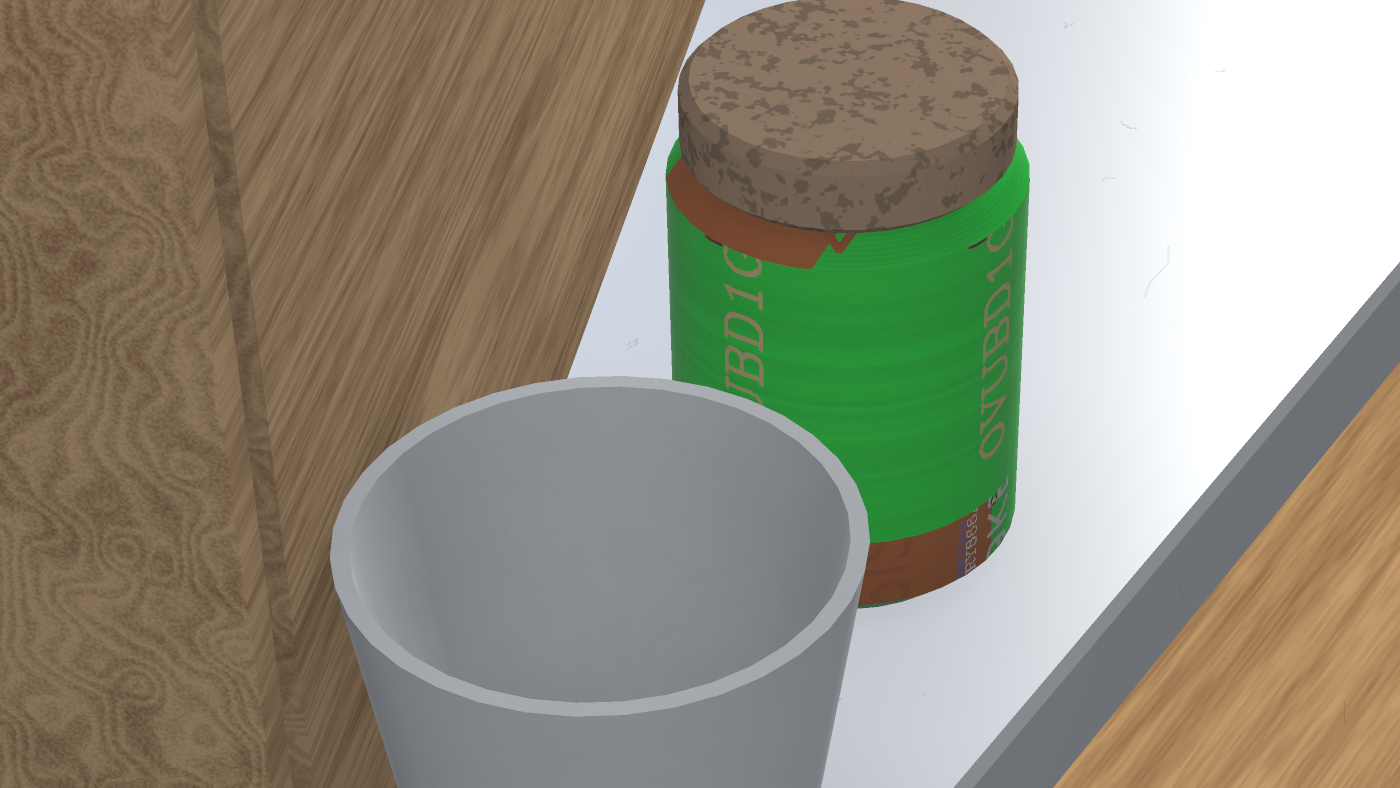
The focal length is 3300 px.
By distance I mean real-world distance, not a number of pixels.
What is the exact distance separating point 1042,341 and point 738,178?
0.142 metres

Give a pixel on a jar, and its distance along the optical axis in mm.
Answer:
[862,261], 579 mm

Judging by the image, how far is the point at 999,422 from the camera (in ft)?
2.026

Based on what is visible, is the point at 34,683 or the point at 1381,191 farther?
the point at 1381,191

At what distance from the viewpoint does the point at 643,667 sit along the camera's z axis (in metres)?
0.571

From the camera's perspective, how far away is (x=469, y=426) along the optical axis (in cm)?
54.2

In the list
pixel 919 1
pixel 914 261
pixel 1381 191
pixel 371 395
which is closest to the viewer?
pixel 371 395

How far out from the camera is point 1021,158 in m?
0.604

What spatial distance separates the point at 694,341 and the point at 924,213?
55mm

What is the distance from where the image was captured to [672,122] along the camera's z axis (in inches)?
30.53

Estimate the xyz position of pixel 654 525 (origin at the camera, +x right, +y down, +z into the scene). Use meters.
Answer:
(-0.008, 0.022, 0.558)

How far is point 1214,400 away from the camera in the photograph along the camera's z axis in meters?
0.683

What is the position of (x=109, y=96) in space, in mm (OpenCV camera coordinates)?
(-79, -40, 441)

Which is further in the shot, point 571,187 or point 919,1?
point 919,1

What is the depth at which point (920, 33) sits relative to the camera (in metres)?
0.605

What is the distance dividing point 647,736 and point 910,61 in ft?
0.535

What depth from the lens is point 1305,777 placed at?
168.7cm

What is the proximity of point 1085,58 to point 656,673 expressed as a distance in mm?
277
